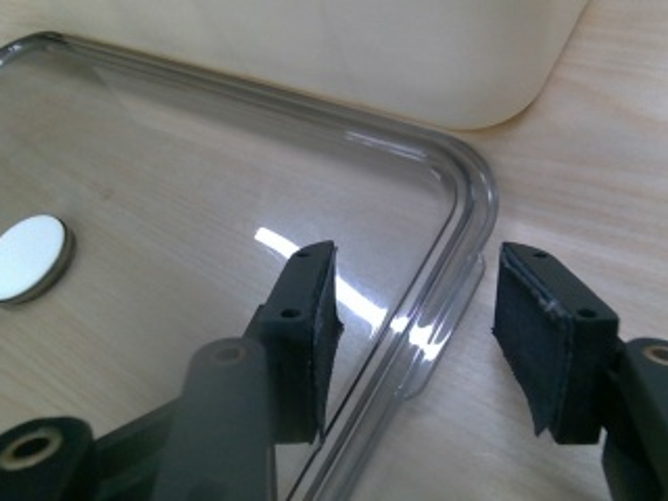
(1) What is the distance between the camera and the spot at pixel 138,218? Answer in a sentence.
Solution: It's about 17.9 cm away.
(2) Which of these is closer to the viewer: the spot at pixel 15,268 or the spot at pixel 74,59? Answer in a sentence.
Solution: The spot at pixel 15,268 sits closer.
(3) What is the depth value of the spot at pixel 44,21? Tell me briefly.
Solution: Maybe 28.1 cm.
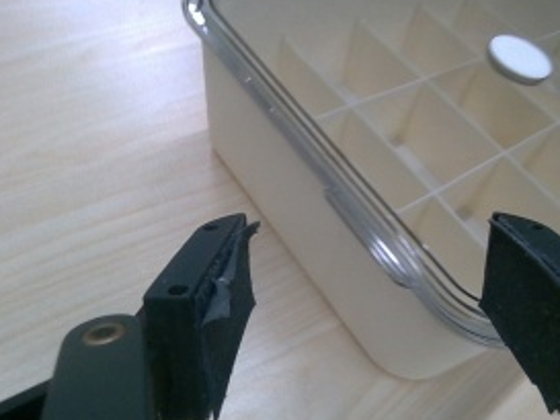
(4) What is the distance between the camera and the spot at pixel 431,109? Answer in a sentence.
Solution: It's about 25.3 cm away.
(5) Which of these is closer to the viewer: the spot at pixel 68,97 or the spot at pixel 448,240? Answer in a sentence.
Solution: The spot at pixel 448,240 sits closer.
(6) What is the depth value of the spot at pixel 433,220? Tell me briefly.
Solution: Maybe 20.4 cm.
